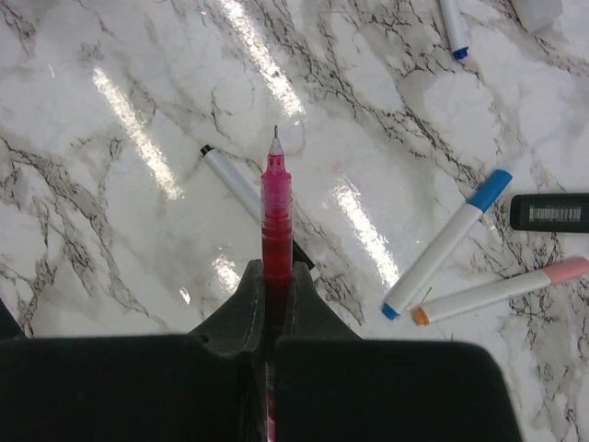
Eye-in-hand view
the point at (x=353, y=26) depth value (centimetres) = 23
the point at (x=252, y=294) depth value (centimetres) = 11
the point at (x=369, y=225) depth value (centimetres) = 24
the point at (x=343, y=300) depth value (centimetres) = 25
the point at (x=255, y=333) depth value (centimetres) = 8
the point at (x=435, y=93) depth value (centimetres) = 24
